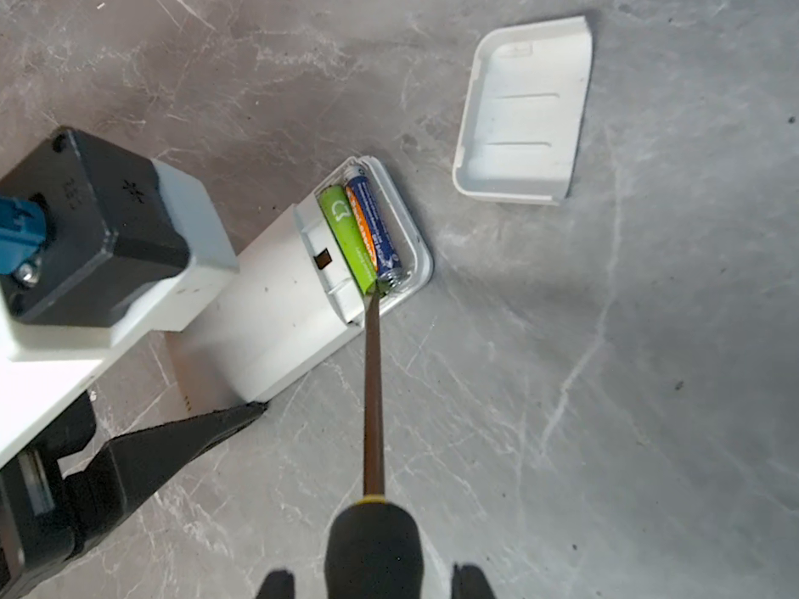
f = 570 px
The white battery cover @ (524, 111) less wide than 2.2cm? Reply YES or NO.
NO
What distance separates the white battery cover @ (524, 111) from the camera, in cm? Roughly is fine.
19
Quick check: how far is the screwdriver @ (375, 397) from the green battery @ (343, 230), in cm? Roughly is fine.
8
